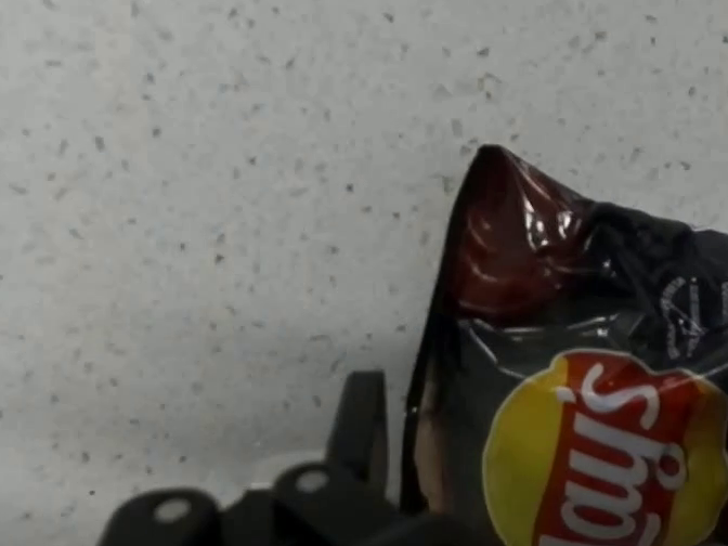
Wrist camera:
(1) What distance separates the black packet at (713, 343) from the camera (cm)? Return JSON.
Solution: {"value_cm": 15.2}
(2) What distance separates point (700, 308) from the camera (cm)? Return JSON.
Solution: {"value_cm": 15.6}
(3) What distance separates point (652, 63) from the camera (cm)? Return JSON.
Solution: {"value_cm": 18.6}
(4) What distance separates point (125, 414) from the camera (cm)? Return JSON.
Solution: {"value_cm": 19.9}
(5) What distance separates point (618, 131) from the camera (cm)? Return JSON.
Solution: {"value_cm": 18.9}
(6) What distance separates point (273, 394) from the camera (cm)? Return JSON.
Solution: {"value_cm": 19.9}
